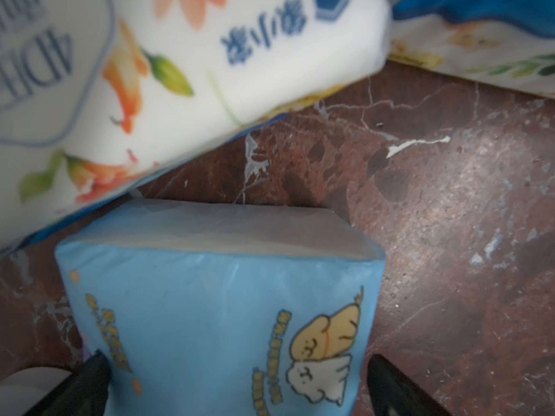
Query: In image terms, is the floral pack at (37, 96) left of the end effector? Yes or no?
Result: yes
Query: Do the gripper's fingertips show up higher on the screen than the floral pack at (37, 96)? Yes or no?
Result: no
